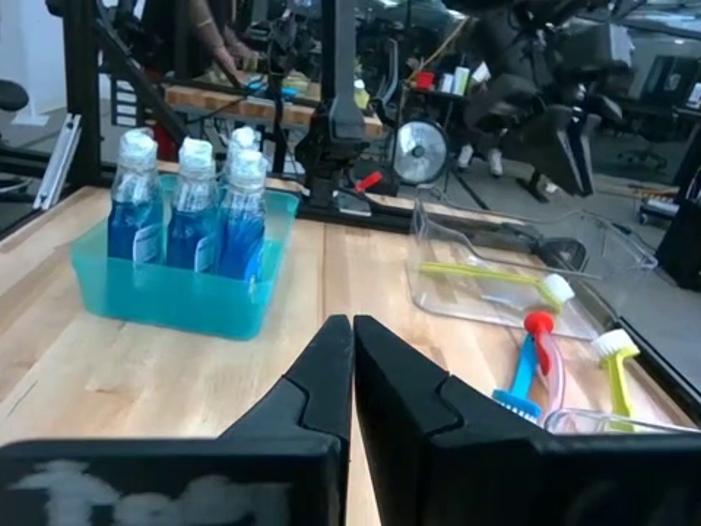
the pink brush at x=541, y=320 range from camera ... 51.2 cm.
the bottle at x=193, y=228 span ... 11.1 cm.
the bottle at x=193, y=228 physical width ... 3.7 cm.
